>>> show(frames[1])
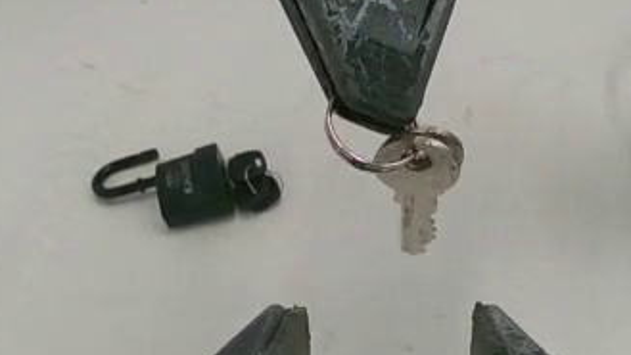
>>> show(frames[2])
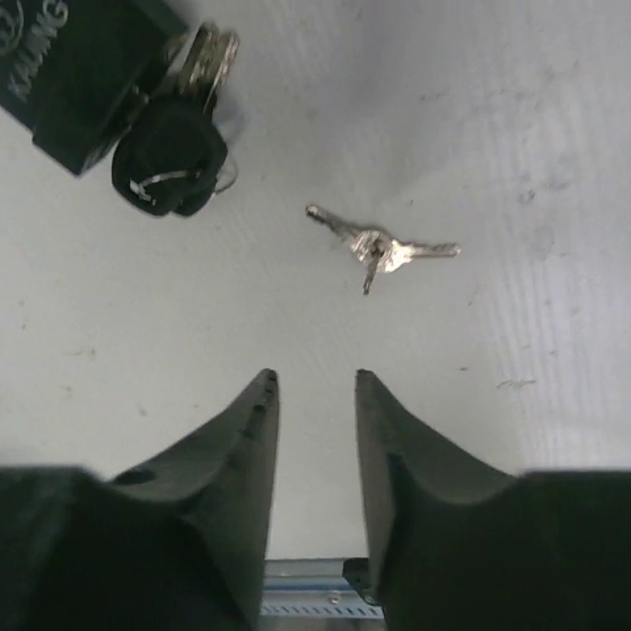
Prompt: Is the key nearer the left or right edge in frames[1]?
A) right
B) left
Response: A)

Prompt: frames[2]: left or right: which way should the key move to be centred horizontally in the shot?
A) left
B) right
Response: B)

